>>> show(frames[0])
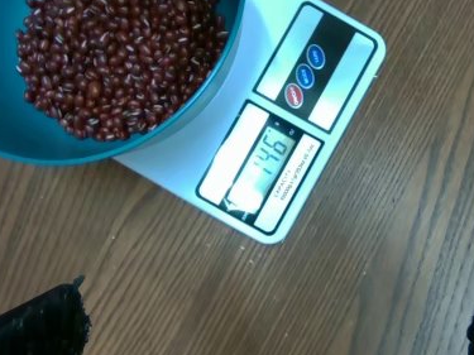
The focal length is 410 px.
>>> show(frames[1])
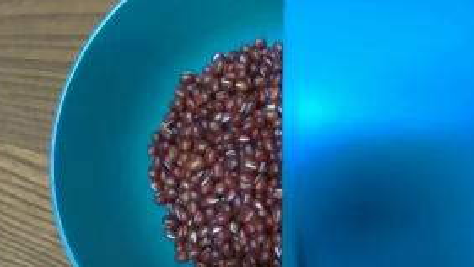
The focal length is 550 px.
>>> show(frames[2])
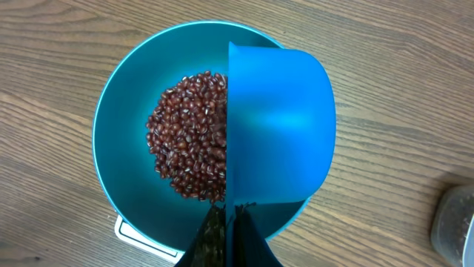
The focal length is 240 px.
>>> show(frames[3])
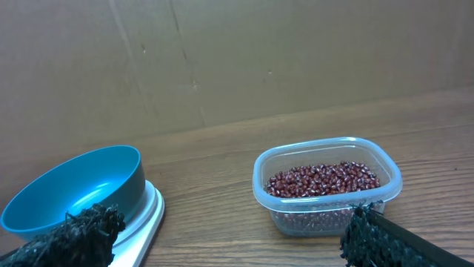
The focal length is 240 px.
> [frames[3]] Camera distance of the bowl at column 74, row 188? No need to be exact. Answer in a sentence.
The image puts the bowl at column 74, row 188 at a depth of 0.37 m.
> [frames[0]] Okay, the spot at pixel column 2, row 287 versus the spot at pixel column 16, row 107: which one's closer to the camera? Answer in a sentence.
The nearer to the camera, of the spot at pixel column 2, row 287 and the spot at pixel column 16, row 107, is the spot at pixel column 16, row 107.
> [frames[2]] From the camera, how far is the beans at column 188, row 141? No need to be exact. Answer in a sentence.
The beans at column 188, row 141 sit 0.22 m from the camera.
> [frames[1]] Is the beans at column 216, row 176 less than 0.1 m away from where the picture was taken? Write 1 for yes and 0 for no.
0
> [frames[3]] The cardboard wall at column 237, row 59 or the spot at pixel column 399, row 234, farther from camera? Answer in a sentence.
Of the cardboard wall at column 237, row 59 and the spot at pixel column 399, row 234, the one farther from the camera is the cardboard wall at column 237, row 59.
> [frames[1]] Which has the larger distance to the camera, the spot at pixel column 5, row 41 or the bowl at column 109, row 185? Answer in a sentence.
As for the spot at pixel column 5, row 41 and the bowl at column 109, row 185, the farther away is the spot at pixel column 5, row 41.
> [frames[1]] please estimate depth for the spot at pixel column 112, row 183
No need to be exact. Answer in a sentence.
The camera is separated from the spot at pixel column 112, row 183 by 0.26 m.
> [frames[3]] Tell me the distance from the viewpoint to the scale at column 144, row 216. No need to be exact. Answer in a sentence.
From where the picture was taken, the scale at column 144, row 216 is about 0.33 m away.
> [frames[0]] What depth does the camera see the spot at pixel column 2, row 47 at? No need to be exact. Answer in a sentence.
The camera is separated from the spot at pixel column 2, row 47 by 0.25 m.
